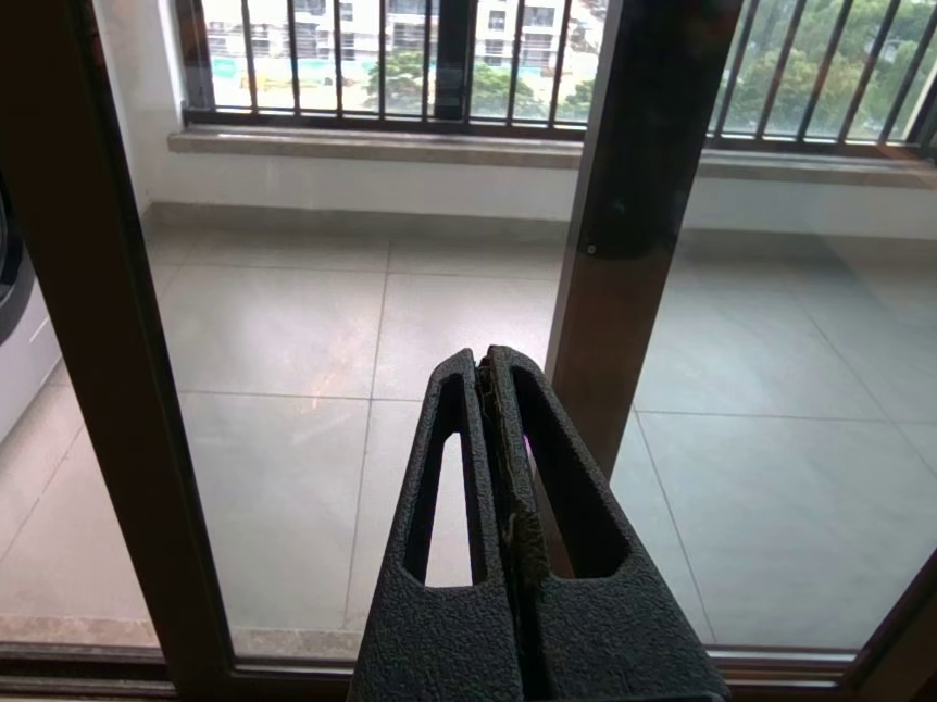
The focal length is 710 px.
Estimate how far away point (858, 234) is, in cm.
56.5
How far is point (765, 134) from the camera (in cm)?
51.8
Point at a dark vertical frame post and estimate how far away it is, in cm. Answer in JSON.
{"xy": [667, 39], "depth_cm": 48.6}
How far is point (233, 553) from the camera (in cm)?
83.7
